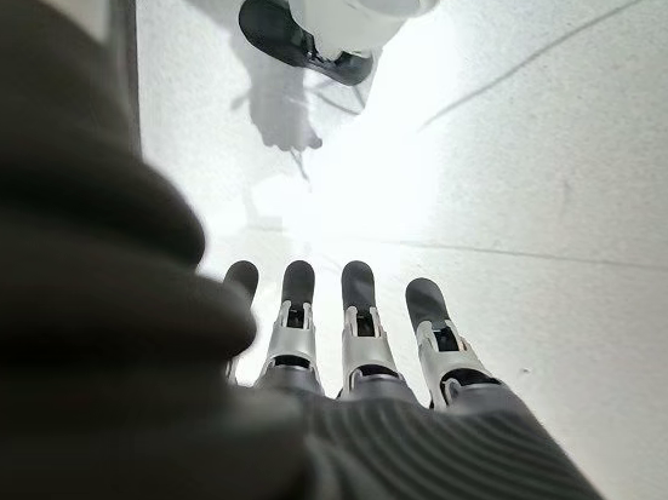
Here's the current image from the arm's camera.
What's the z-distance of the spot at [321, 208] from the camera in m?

0.528 meters

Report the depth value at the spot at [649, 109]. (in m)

0.490 meters

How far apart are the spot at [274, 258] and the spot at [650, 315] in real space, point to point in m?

0.545 meters

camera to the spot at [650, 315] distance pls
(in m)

0.558 meters

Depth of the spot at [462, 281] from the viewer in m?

0.551 meters

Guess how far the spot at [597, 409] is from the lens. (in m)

0.599 meters

